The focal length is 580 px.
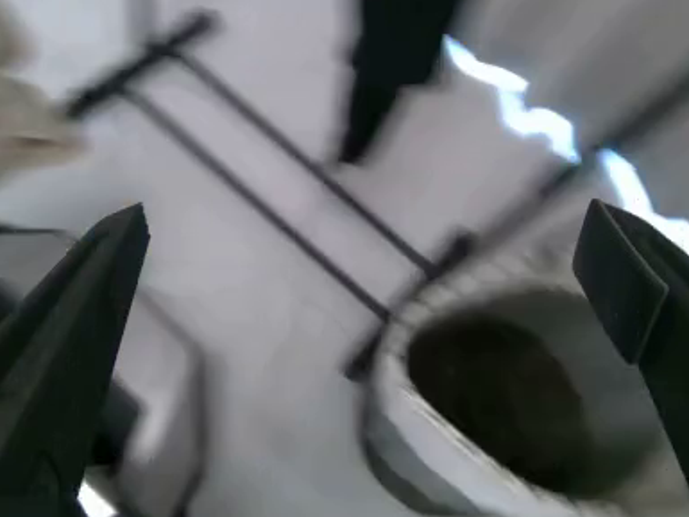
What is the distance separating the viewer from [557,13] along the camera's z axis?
1.101 meters

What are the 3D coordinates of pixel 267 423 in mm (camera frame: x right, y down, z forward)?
(-135, 284, 1004)

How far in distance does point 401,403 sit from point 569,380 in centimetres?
50.1

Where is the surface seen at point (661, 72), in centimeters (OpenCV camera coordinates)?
(57.6, -34.0, 105.4)

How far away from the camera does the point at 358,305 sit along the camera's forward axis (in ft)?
3.674

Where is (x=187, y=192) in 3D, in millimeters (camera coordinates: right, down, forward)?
(-303, -127, 1090)

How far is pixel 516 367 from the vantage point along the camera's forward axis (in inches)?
42.81

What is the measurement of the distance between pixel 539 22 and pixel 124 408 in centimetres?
101.9

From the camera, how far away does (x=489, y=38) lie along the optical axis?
1218mm

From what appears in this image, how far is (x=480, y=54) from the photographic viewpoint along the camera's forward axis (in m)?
1.255

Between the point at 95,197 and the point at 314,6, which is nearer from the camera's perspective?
the point at 95,197

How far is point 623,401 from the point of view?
3.116 ft

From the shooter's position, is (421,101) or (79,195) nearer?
(79,195)

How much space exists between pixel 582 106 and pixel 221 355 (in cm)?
87.5

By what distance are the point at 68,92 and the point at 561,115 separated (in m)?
1.011

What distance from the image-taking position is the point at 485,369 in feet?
3.654

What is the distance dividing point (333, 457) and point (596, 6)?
93.5 cm

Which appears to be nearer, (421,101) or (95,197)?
(95,197)

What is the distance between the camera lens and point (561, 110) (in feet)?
4.032

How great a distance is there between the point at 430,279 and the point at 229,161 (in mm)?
467

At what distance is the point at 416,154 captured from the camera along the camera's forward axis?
1.264 m
